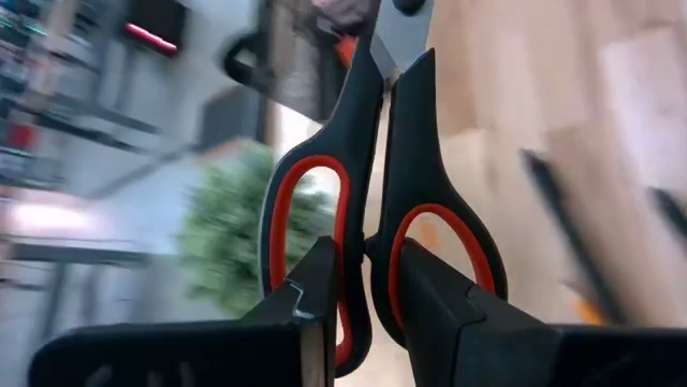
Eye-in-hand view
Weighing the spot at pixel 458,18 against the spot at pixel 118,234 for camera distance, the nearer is the spot at pixel 458,18.
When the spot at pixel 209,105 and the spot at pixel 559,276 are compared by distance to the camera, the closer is the spot at pixel 559,276.
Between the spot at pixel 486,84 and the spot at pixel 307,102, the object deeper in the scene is the spot at pixel 307,102.
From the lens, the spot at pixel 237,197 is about 26.3 cm away.
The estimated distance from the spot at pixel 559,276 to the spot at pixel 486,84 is 15.6 cm.
